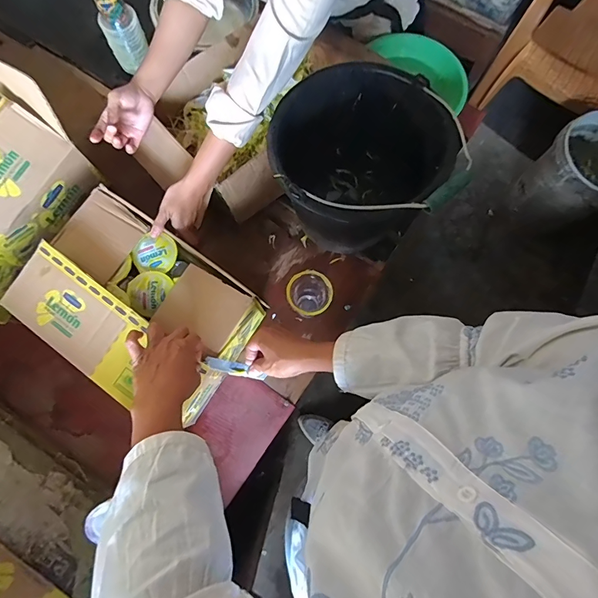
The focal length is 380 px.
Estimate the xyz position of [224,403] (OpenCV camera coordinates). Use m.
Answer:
(-0.134, 0.189, 0.687)

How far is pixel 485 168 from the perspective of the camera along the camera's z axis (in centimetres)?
154.2

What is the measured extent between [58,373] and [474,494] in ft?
2.35

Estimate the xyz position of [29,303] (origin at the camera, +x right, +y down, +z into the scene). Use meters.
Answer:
(-0.404, 0.006, 0.575)

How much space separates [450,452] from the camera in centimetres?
25.4

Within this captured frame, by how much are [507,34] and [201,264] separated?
1476 mm

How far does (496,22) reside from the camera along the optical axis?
132.0cm

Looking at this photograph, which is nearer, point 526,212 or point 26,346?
point 26,346

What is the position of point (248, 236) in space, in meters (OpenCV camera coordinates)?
(-0.100, -0.124, 0.744)

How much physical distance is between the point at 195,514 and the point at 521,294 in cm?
146.8

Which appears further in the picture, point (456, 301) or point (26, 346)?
point (456, 301)

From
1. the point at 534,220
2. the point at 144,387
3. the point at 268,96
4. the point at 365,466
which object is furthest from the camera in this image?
the point at 534,220

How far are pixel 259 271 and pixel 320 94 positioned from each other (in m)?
0.33

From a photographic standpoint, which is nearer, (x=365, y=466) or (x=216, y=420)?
(x=365, y=466)

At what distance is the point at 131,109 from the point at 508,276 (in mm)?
1405

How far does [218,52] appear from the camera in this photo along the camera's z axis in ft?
2.33

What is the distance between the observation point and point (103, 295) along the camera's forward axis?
0.56 meters

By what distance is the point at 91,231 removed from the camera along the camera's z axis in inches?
24.02

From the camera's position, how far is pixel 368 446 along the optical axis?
0.30 m

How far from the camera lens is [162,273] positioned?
0.60 m

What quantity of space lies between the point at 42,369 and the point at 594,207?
157.7 cm

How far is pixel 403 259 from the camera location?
151.3cm

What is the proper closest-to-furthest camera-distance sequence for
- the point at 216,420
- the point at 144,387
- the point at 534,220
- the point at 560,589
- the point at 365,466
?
the point at 560,589 → the point at 365,466 → the point at 144,387 → the point at 216,420 → the point at 534,220
